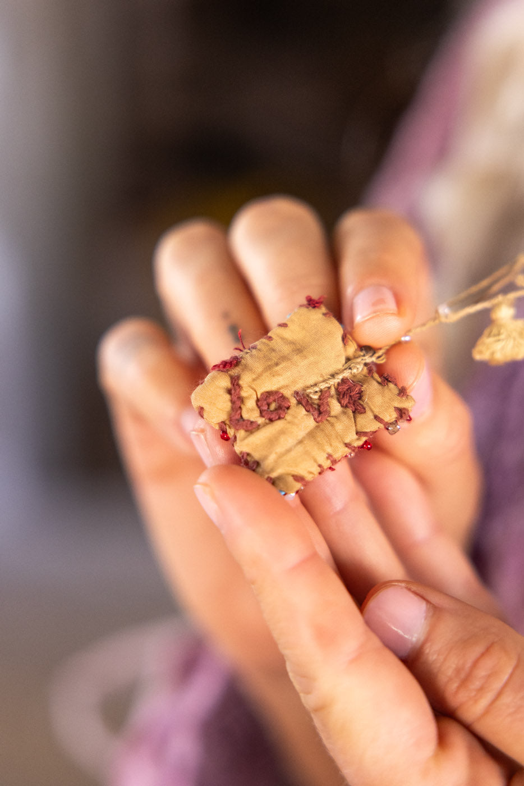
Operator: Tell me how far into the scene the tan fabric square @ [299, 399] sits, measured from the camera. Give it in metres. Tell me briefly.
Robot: The camera sees the tan fabric square @ [299, 399] at a depth of 0.168 metres.
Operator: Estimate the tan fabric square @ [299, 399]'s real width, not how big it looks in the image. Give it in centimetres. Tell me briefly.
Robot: The tan fabric square @ [299, 399] measures 3.6 centimetres across.
